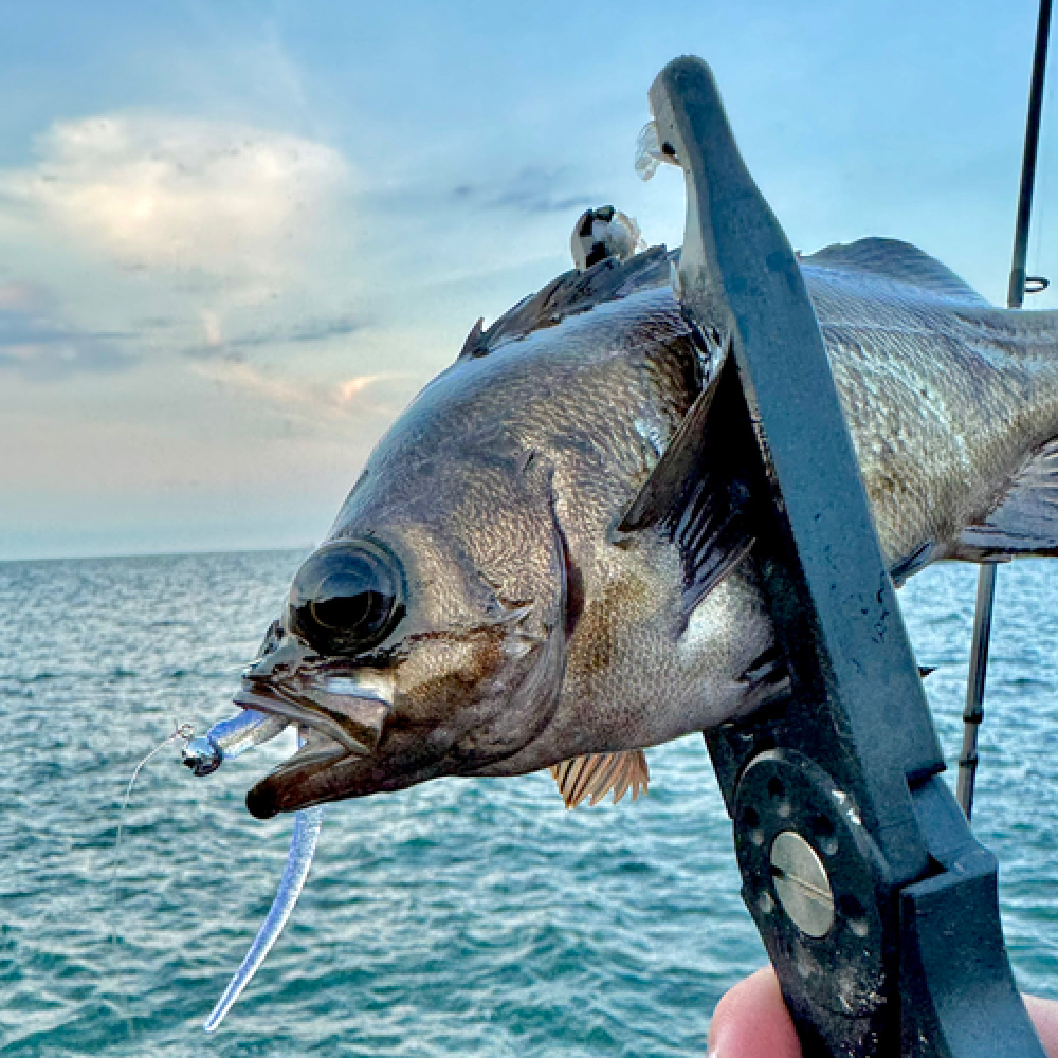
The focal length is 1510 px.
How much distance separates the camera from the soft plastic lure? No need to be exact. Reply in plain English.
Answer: I'd estimate 21 cm.
